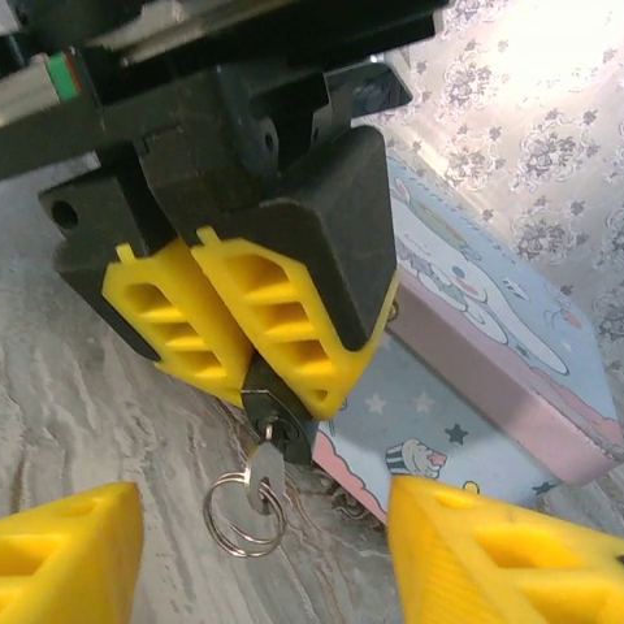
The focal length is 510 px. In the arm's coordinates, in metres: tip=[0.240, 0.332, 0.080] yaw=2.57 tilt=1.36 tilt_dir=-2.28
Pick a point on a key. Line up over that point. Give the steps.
Key: pixel (261, 471)
Where the gripper would land: (139, 618)
Offset right in the picture ≈ 0.008 m
Offset up in the picture ≈ 0.017 m
Picture right, in the arm's axes = (cos(yaw), sin(yaw)) = (cos(2.57), sin(2.57)) = (-0.841, 0.541)
Picture up, in the arm's axes = (-sin(yaw), cos(yaw)) = (-0.541, -0.841)
Move = offset right · picture right + offset up · picture up = 0.008 · (-0.841, 0.541) + 0.017 · (-0.541, -0.841) = (-0.016, -0.010) m
Target = tip + move = (0.240, 0.332) + (-0.016, -0.010) = (0.224, 0.322) m
Distance to move = √((-0.016)² + (-0.010)²) = 0.019 m
Already lined up (within 0.02 m)? 0.019 < 0.02, so yes
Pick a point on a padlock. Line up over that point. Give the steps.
Padlock: pixel (272, 419)
Where the gripper would land: (139, 618)
Offset right in the picture ≈ 0.007 m
Offset up in the picture ≈ 0.028 m
Picture right, in the arm's axes = (cos(yaw), sin(yaw)) = (cos(2.57), sin(2.57)) = (-0.841, 0.541)
Picture up, in the arm's axes = (-sin(yaw), cos(yaw)) = (-0.541, -0.841)
Move = offset right · picture right + offset up · picture up = 0.007 · (-0.841, 0.541) + 0.028 · (-0.541, -0.841) = (-0.021, -0.020) m
Target = tip + move = (0.240, 0.332) + (-0.021, -0.020) = (0.219, 0.312) m
Distance to move = √((-0.021)² + (-0.020)²) = 0.029 m
Already lined up (within 0.02 m)? 0.029 ≥ 0.02, so no
